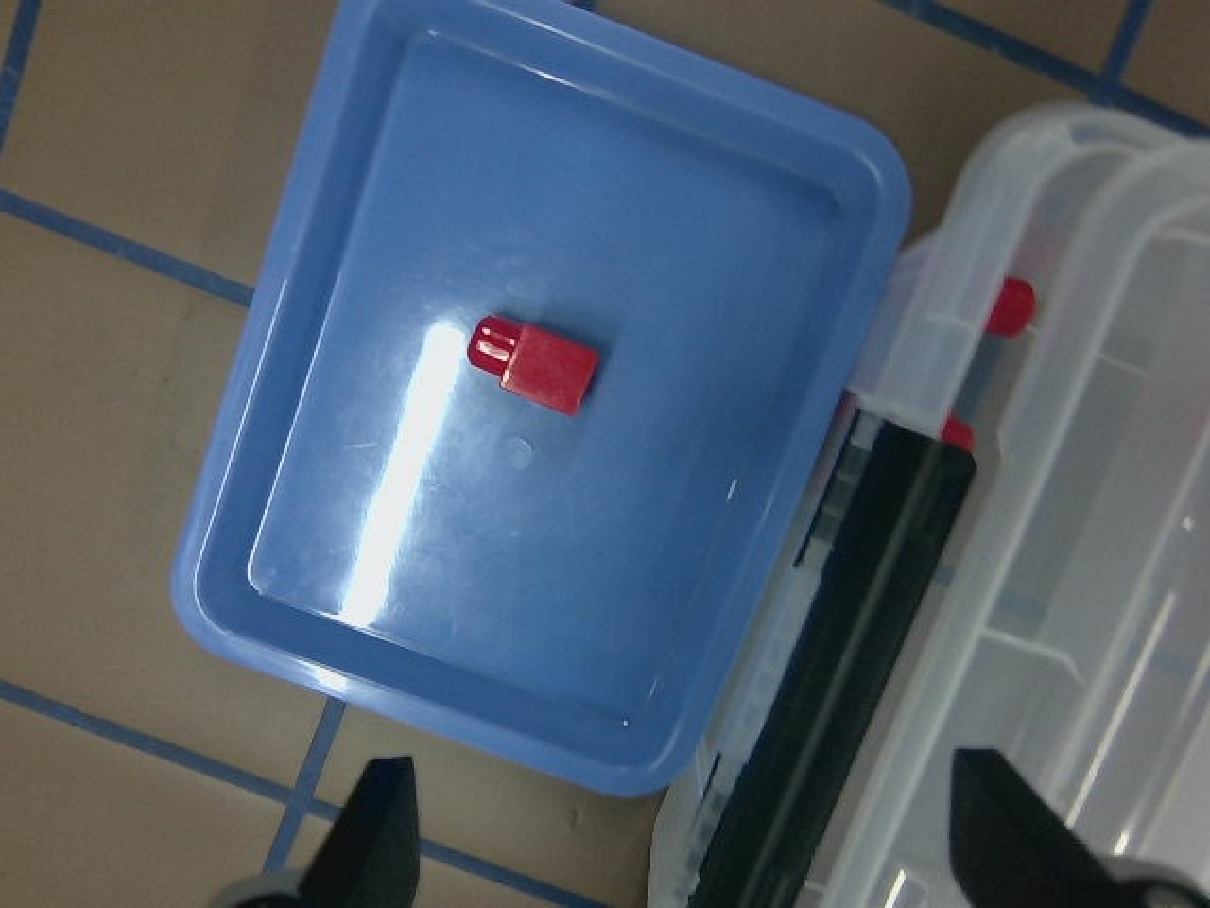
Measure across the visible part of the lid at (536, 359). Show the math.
Physical size ≈ 33.5 cm
Edge pixels: (409, 721), (650, 38)
Size in pixels = √((650 - 409)² + (721 - 38)²) = 724 px
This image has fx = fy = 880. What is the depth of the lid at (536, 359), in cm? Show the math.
Distance from the camera = focal length × physical size / size in pixels = 880 × 33.5 / 724 = 40.7 cm
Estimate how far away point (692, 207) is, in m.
0.41
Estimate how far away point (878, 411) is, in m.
0.27
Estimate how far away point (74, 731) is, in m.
0.46
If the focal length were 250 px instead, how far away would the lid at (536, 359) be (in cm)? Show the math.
Distance from the camera = focal length × physical size / size in pixels = 250 × 33.5 / 724 = 11.6 cm
